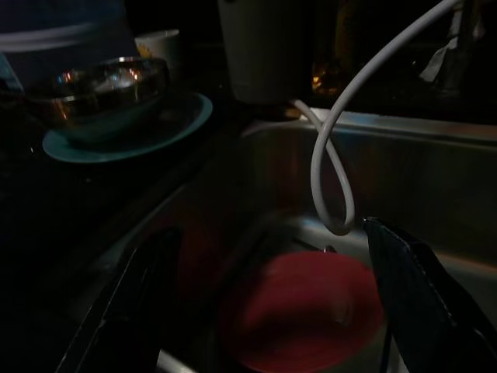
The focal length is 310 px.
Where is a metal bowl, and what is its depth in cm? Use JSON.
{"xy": [90, 104], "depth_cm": 31.4}
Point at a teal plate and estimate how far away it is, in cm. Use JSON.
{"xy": [185, 113], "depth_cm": 43.7}
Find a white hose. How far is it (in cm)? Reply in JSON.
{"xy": [337, 108], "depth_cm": 26.8}
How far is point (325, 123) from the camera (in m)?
0.28
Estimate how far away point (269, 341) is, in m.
0.34
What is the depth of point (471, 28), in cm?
33.0
